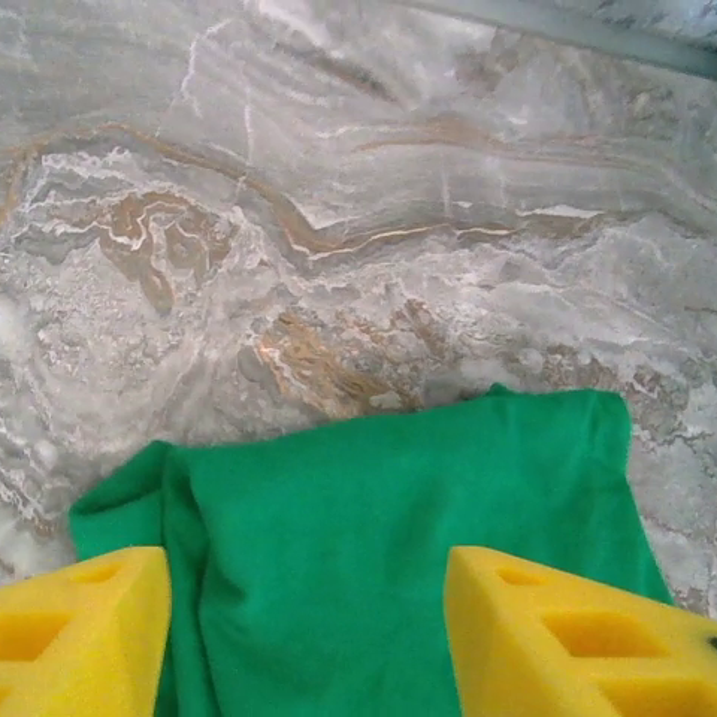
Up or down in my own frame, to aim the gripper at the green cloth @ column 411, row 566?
down
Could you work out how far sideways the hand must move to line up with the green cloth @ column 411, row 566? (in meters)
right by 0.040 m
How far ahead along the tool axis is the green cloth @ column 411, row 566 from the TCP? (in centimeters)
around 9.5 cm
